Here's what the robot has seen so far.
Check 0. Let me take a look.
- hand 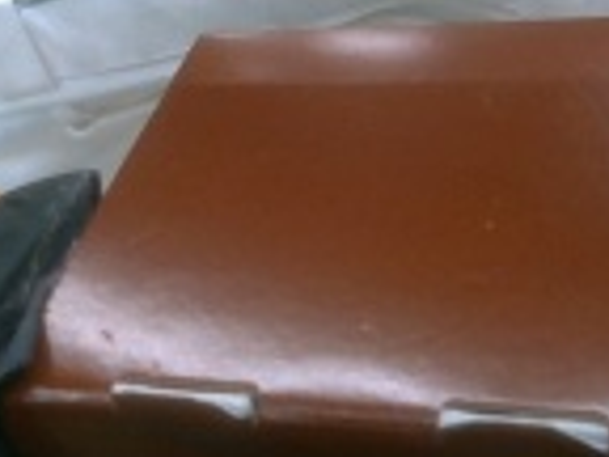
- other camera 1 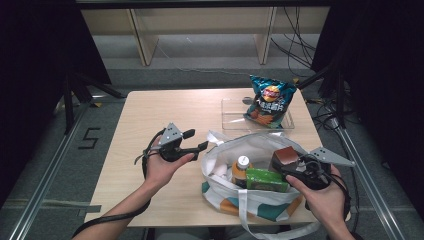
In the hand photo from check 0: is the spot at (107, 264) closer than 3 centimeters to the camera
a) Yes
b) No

b

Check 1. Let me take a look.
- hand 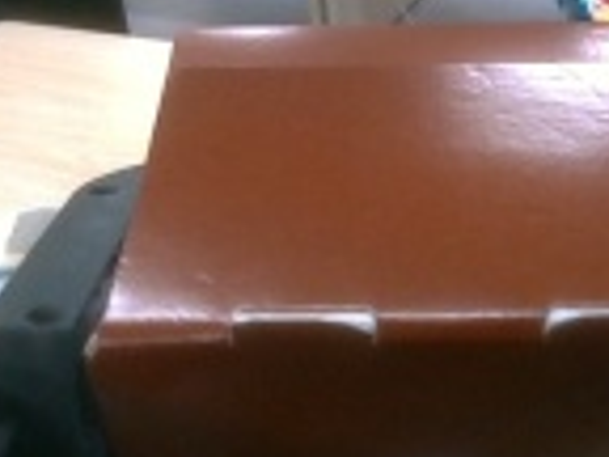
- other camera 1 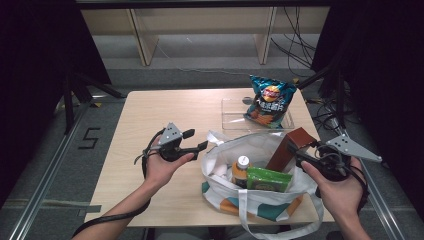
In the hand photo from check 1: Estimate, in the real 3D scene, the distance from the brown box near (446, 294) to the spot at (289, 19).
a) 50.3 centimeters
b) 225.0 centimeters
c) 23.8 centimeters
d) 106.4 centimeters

b

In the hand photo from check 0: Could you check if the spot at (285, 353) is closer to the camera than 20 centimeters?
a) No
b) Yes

b

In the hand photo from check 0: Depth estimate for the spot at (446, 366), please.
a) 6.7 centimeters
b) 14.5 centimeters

a

